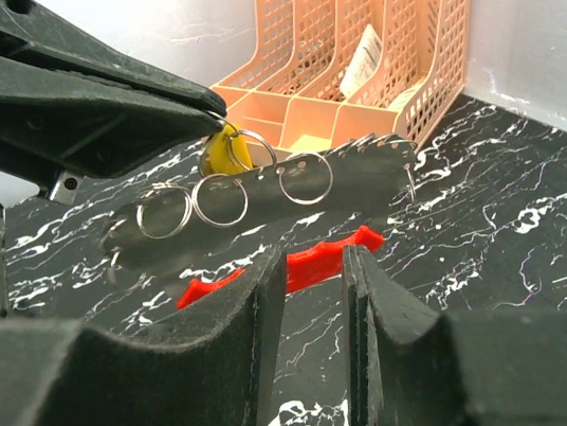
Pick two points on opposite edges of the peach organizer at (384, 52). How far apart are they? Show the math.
Real size ≈ 35.0 cm
Opposite edges: (255, 52), (465, 52)
Size in pixels = 465 - 255 = 210 px
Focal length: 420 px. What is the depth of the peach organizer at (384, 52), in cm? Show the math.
Distance = focal length · real size / size in pixels = 420 · 35.0 / 210 = 70.0 cm
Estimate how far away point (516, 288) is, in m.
0.396
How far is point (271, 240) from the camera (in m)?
0.499
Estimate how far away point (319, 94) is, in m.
0.628
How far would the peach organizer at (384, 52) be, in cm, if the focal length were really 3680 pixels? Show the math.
Distance = focal length · real size / size in pixels = 3680 · 35.0 / 210 = 613.3 cm
